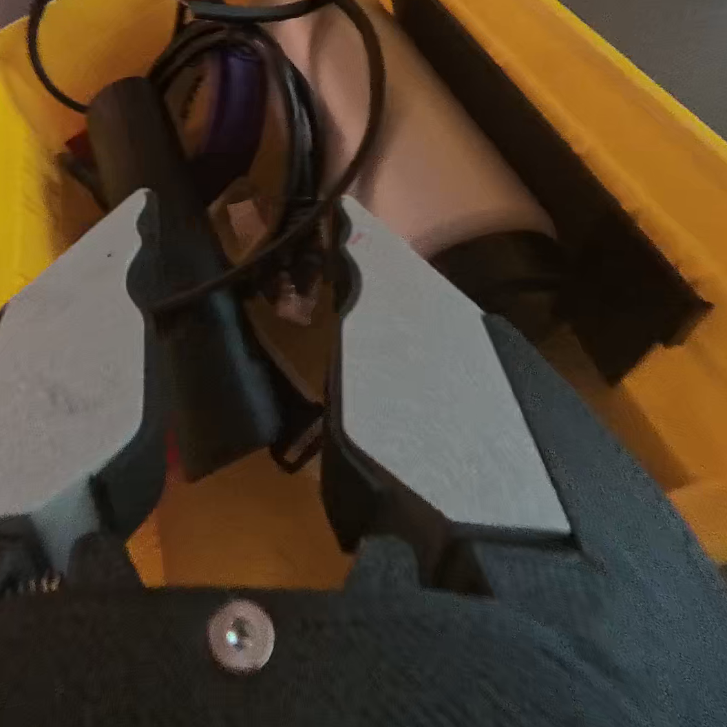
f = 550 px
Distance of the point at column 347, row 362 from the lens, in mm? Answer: 86
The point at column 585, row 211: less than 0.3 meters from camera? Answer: yes
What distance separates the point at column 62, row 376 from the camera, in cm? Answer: 8
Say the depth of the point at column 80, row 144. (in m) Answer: 0.26
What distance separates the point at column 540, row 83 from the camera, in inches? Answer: 7
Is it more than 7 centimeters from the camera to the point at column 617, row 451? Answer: yes
